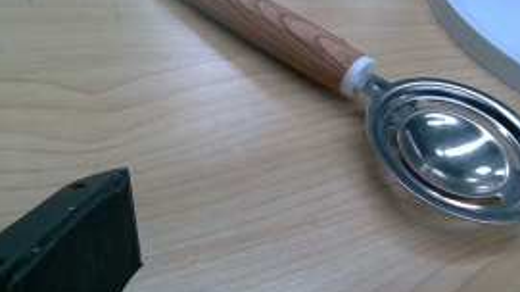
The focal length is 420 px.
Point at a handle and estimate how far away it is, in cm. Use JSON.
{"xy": [275, 27], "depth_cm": 17.3}
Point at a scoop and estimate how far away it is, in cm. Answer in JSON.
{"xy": [465, 152], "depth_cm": 15.4}
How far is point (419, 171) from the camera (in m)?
0.145
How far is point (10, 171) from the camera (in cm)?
12.6
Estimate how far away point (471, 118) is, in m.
0.170
